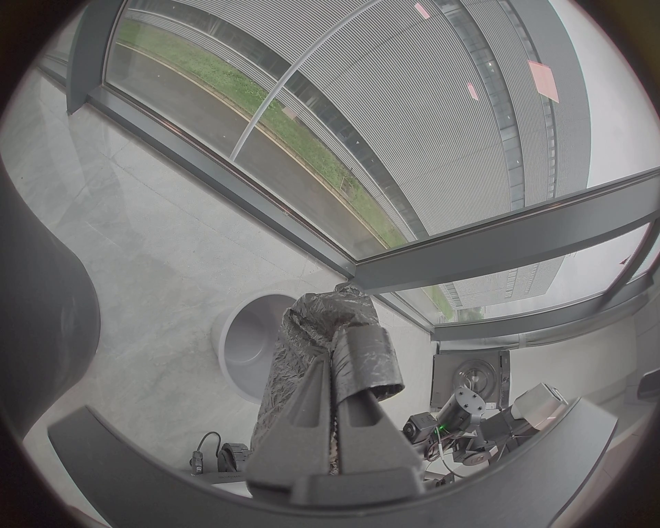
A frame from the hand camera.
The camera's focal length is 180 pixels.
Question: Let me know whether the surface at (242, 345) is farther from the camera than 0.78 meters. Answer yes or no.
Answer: No

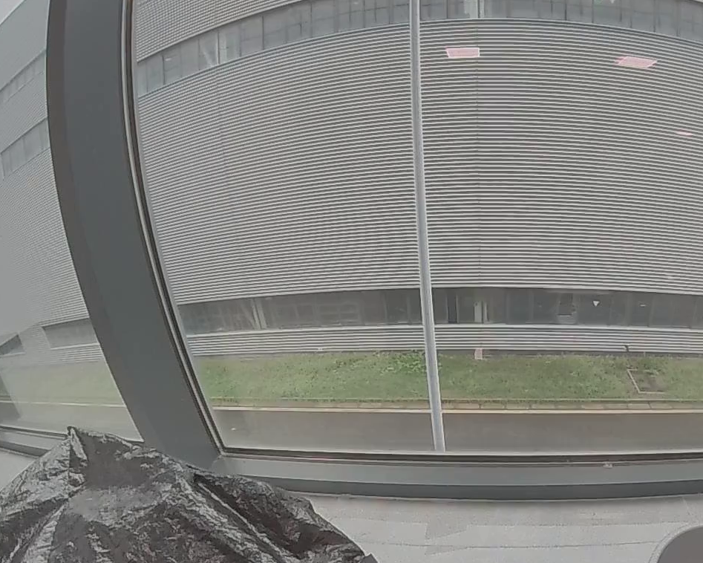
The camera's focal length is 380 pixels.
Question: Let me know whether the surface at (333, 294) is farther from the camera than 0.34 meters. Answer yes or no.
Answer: Yes

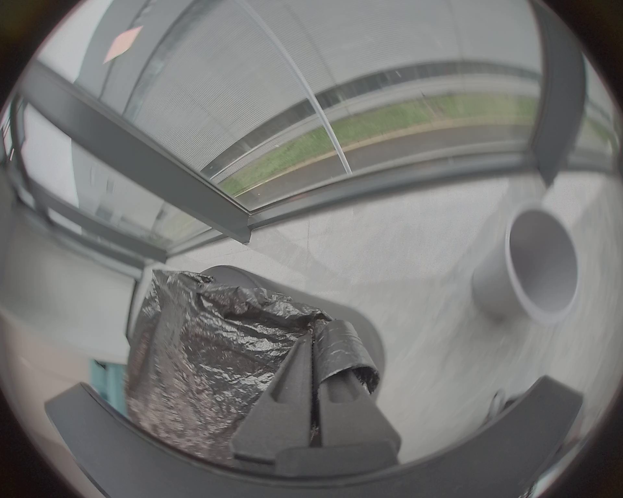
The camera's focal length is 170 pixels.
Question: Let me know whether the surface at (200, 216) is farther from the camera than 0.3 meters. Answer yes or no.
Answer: Yes

